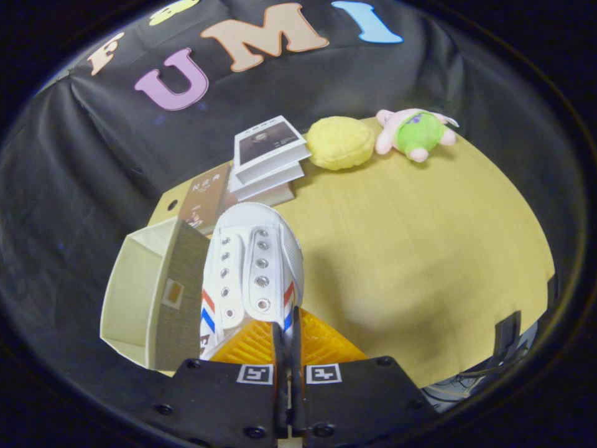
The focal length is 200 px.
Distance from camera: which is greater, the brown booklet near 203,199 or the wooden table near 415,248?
the brown booklet
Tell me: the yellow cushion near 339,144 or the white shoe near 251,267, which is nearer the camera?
the white shoe
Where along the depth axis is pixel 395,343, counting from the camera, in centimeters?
about 22.2 centimeters
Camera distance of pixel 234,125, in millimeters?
about 731 millimeters
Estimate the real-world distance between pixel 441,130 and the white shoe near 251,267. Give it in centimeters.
about 47.2 centimeters
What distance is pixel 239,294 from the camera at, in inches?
about 4.9 inches
